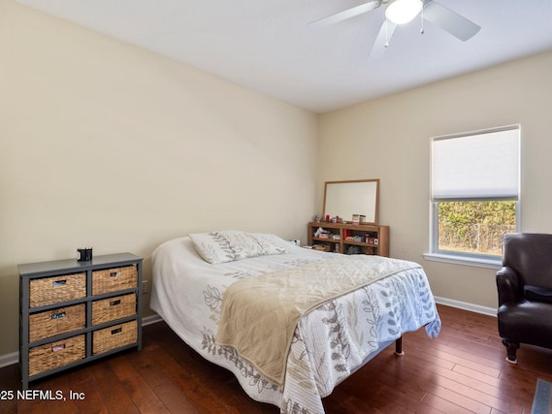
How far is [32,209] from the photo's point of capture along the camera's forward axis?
2.33 meters

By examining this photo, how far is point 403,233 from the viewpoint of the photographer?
3734mm

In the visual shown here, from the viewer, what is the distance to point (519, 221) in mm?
2880

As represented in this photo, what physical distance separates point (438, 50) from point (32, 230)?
12.9 feet

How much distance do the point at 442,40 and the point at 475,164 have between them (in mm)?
1452

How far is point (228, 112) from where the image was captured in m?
3.57

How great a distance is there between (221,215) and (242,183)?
515mm

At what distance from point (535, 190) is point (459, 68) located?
1528 mm

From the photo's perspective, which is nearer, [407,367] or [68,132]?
[407,367]

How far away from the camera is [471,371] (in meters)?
2.03

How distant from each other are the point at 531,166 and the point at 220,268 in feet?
10.7

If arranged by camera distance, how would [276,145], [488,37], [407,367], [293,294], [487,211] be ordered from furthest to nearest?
1. [276,145]
2. [487,211]
3. [488,37]
4. [407,367]
5. [293,294]

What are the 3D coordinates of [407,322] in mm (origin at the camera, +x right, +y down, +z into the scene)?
(957, 835, 2006)

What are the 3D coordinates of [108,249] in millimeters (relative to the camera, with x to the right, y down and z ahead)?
(-1540, 394, 2681)

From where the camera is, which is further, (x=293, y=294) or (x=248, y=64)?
(x=248, y=64)

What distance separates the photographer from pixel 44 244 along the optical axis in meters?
2.37

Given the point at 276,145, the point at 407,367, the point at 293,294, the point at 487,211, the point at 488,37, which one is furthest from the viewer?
the point at 276,145

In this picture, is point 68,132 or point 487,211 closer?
point 68,132

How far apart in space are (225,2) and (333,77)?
1.59 metres

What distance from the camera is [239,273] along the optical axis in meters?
2.24

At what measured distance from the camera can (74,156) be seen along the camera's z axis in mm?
2519

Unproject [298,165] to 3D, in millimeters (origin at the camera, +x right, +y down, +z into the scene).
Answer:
(362, -660, 4473)

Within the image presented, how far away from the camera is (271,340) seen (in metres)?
1.45
